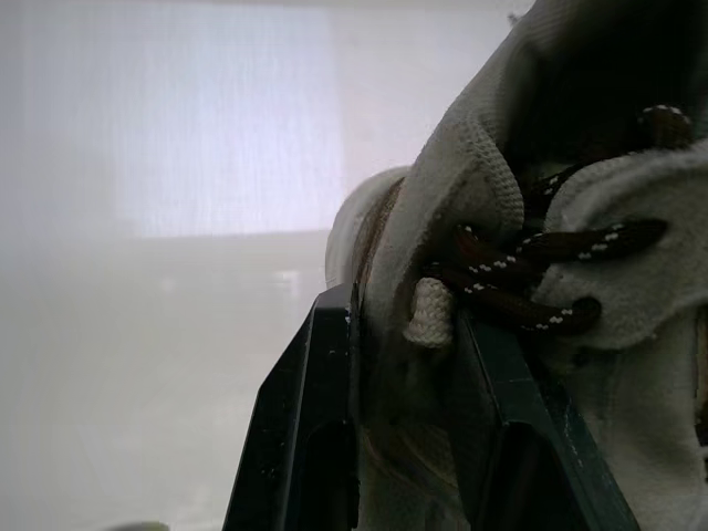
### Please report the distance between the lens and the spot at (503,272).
3 inches

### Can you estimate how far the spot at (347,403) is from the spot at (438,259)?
1 inch

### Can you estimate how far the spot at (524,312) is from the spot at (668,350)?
1 inch

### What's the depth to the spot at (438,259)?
3 inches

